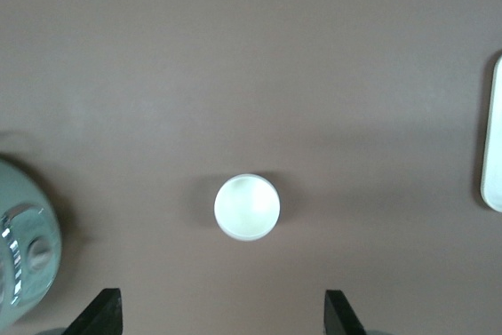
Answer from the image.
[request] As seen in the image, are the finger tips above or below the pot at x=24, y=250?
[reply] below
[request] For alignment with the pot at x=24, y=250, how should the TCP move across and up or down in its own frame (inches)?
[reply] left 9.7 in, then down 1.7 in
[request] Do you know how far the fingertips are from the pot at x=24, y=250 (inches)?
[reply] around 13.4 in
